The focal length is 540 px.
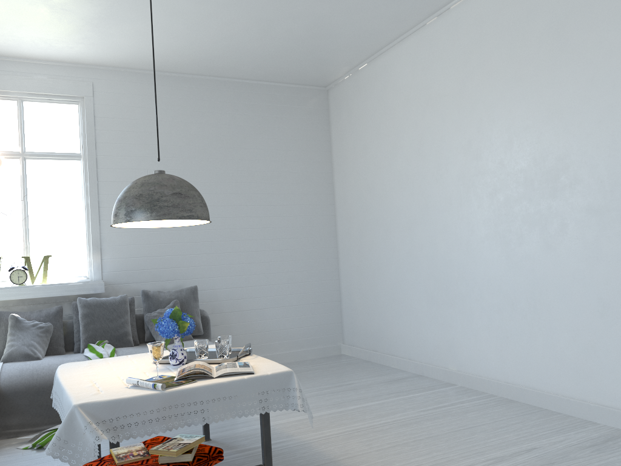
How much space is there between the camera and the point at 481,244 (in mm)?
4936

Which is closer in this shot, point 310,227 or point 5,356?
point 5,356

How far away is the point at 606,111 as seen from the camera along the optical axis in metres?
3.79

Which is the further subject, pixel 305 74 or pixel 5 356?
pixel 305 74

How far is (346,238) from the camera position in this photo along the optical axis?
7172 millimetres

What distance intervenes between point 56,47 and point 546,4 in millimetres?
4700

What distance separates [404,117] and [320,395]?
309cm

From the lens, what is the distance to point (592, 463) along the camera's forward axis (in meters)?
3.21

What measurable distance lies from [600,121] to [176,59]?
14.5 feet

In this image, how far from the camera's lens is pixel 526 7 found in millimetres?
4369

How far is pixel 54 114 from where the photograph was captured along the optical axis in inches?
237

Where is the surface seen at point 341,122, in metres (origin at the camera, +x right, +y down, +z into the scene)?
(0.42, -1.60, 7.16)

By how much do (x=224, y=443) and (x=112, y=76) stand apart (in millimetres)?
4434

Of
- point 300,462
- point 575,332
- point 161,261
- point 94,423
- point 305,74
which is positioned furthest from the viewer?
point 305,74

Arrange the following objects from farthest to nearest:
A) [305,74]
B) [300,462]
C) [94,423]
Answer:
1. [305,74]
2. [300,462]
3. [94,423]

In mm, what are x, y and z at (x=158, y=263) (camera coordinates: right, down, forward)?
(-1800, 240, 6371)

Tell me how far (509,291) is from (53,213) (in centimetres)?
482

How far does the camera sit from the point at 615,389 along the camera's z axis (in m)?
3.81

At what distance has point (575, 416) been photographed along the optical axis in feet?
13.4

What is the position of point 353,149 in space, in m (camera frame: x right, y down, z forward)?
(0.55, -1.20, 6.92)

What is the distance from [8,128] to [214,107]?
7.61 ft

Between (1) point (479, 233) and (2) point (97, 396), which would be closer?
(2) point (97, 396)

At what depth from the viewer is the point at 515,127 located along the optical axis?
14.9 feet
